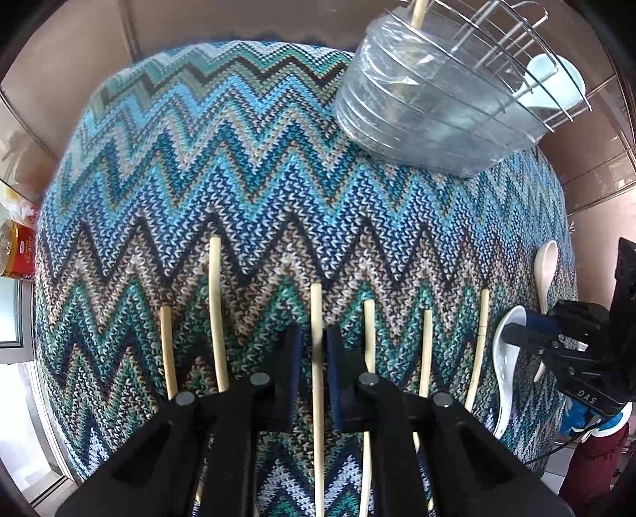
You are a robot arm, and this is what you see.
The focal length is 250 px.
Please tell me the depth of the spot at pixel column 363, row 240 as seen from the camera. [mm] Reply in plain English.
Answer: I'd estimate 146 mm.
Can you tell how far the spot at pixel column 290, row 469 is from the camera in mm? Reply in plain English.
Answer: The camera is 113 mm from the spot at pixel column 290, row 469.
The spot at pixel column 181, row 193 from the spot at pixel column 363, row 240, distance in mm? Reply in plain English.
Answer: About 115 mm apart.
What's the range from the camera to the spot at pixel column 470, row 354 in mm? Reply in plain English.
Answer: 152 mm or so.
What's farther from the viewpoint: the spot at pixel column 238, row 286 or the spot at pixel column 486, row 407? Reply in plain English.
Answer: That's the spot at pixel column 486, row 407.
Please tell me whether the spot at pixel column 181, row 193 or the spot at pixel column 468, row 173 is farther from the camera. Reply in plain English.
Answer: I'd go with the spot at pixel column 468, row 173.
